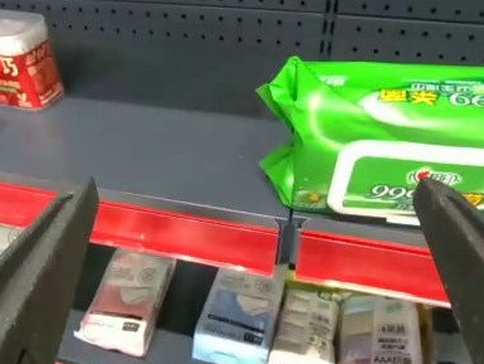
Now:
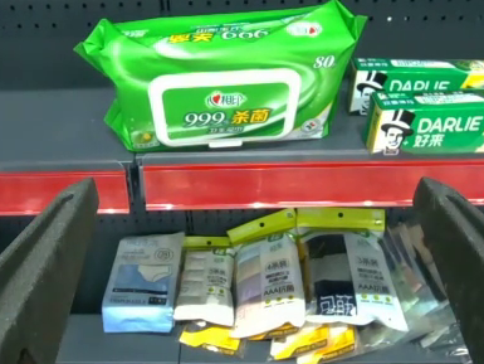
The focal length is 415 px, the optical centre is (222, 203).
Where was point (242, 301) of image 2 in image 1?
[346, 361]
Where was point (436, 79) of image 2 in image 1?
out of view
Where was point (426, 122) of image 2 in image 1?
out of view
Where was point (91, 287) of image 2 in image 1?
[183, 304]
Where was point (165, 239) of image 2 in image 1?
hidden
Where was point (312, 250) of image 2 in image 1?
[438, 321]
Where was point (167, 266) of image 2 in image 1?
[267, 301]
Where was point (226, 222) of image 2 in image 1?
hidden
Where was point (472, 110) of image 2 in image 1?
out of view
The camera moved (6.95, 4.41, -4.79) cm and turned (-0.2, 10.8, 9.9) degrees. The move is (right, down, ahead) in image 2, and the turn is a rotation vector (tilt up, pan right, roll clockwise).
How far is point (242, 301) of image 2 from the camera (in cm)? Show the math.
In image 1: (346, 361)
Lens distortion: small
Corrected for the turn = (346, 361) rotated by (0.2, -10.8, -9.9) degrees = (288, 337)
Parallax in x = 288 - 242 = 46 px
Pixels from centre = 288 - 222 = 66 px
Depth = (focal length * move right - pixels from centre * move ahead) / parallax = (415 * 6.95 - 66 * (-4.79)) / 46 = (2884.25 - (-316.14)) / 46 = 3200.39 / 46 = 69.6 cm
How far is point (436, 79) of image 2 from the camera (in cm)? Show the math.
In image 1: out of view, so can't triangulate
Depth by eye ≈ 37.2 cm
